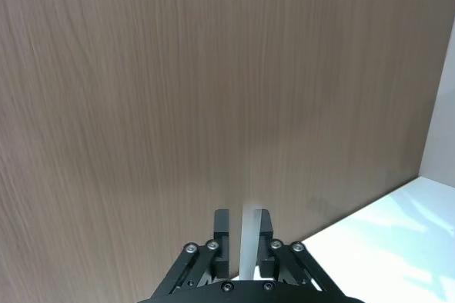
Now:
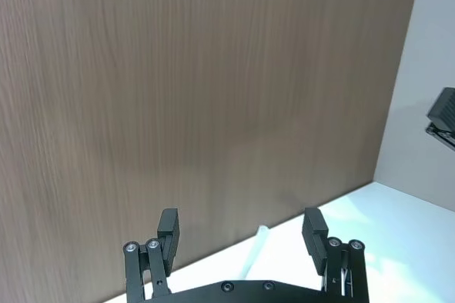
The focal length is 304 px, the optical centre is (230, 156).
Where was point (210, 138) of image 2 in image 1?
[221, 143]
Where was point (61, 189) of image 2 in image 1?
[32, 222]
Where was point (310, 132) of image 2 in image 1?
[345, 126]
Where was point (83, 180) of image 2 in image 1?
[60, 208]
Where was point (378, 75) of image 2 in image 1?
[427, 51]
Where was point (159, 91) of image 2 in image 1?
[150, 90]
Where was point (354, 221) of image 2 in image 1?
[400, 227]
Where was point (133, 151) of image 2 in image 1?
[123, 168]
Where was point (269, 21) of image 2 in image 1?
out of view
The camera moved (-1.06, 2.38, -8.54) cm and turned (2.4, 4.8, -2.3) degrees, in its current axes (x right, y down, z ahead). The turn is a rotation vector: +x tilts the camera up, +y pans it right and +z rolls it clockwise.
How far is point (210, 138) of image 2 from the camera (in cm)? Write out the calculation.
In image 1: (221, 143)
Lens distortion: small
Without the rotation = (221, 143) rotated by (-2.4, -4.8, 2.3) degrees = (196, 155)
Disparity in y = 155 - 138 = 17 px
Pixels from centre = 155 - 156 = -1 px
Depth = (focal length × move down - pixels from centre × move ahead) / disparity = (304 × 2.38 - (-1) × (-8.54)) / 17 = (723.52 - 8.54) / 17 = 714.98 / 17 = 42.1 cm
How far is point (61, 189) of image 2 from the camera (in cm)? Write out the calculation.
In image 1: (32, 222)
Lens distortion: small
Without the rotation = (32, 222) rotated by (-2.4, -4.8, 2.3) degrees = (-12, 231)
Disparity in x = -12 - 61 = -73 px
Pixels from centre = -12 - 230 = -242 px
Depth = (focal length × move right - pixels from centre × move ahead) / disparity = (304 × (-1.06) - (-242) × (-8.54)) / (-73) = (-322.24 - 2066.68) / (-73) = -2388.92 / (-73) = 32.7 cm
